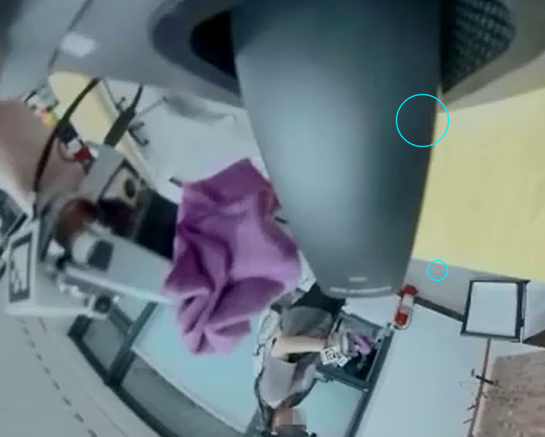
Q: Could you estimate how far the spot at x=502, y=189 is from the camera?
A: 0.2m
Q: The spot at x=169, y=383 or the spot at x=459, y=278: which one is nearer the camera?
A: the spot at x=459, y=278
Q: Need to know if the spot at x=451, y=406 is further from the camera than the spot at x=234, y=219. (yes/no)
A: yes
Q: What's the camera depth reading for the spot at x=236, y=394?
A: 2.1m
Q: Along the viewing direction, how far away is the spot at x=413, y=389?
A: 1.6m
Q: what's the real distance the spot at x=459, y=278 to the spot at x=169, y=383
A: 3.0m
